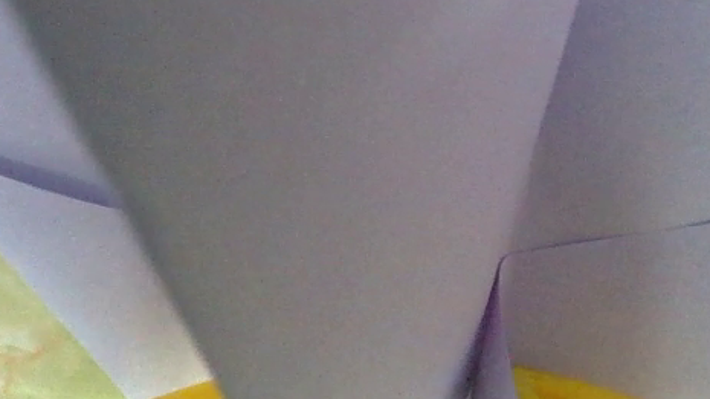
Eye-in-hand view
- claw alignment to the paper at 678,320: Right 3.7 centimeters; up 1.6 centimeters.
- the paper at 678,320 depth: 7.8 centimeters.
